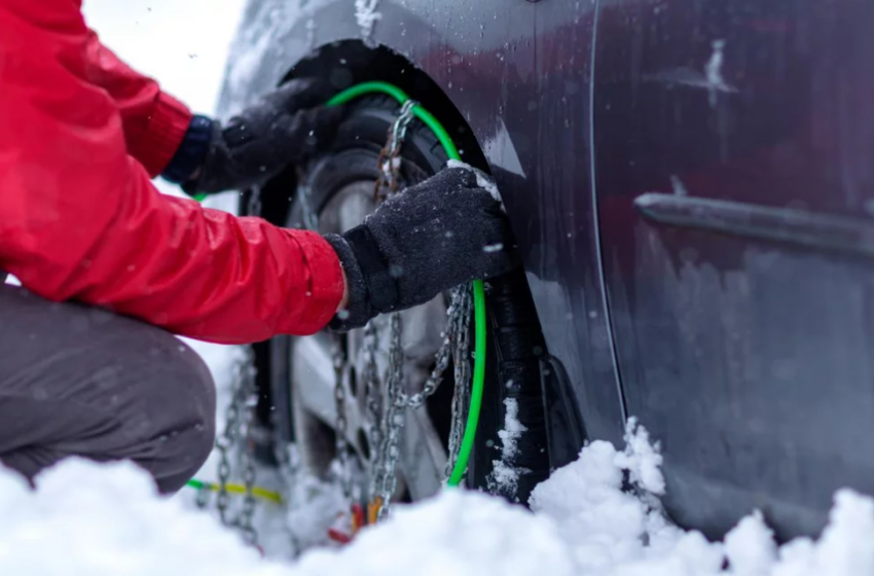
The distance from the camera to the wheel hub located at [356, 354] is 1.63 m.
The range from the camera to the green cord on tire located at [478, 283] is 1.31 m.
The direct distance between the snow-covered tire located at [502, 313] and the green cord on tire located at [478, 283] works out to 0.04 m.
